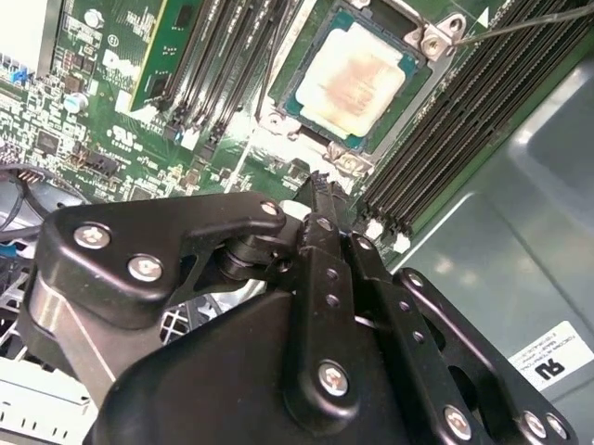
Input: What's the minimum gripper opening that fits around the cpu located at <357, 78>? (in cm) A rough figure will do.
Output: 4
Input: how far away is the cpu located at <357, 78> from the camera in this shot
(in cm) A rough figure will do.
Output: 18
